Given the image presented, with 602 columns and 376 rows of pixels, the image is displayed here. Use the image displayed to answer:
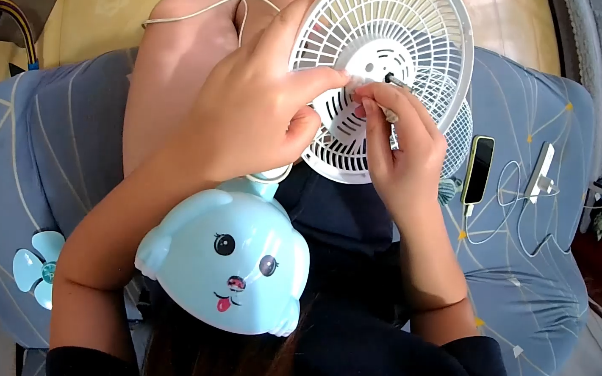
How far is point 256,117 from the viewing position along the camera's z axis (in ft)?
0.504

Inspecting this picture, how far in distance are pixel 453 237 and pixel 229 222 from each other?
54.9 cm

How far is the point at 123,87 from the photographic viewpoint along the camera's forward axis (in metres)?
0.309

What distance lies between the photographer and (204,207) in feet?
0.535

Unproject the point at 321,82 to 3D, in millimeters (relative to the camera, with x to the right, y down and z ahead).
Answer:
(15, -70, 165)

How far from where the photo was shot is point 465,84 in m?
0.244

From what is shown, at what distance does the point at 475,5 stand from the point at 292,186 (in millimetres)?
1183

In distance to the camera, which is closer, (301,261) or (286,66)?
(286,66)

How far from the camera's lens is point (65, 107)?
10.32 inches

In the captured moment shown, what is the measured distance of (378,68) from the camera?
0.212 meters

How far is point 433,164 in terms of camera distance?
18.0 cm

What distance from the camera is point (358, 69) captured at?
206 millimetres

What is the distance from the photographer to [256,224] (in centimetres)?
16.8

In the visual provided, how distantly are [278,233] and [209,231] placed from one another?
4.7cm

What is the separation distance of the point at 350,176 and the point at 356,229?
9.3 centimetres

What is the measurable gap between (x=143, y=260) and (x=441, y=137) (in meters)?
0.235

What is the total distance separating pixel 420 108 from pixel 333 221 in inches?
7.27

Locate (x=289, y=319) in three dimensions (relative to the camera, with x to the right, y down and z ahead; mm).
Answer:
(-6, 97, 174)

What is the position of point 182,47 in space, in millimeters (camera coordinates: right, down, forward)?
(-139, -169, 257)
